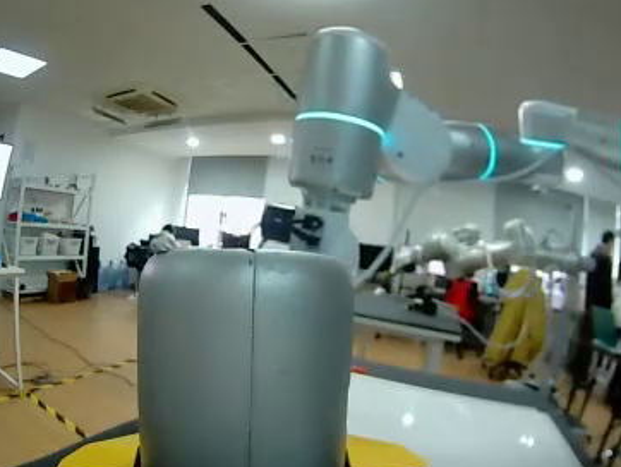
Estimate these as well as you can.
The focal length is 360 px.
> Checking: how far is the spot at pixel x=114, y=64 from my camera right now? Use feet.
Close to 9.4 feet.
> how far between the spot at pixel x=395, y=198 and the spot at pixel x=362, y=320
Use feet.
About 11.9 feet, straight-line.
> Who's farther from the camera here, the spot at pixel x=127, y=313 or the spot at pixel x=395, y=198?
The spot at pixel x=395, y=198 lies farther out.
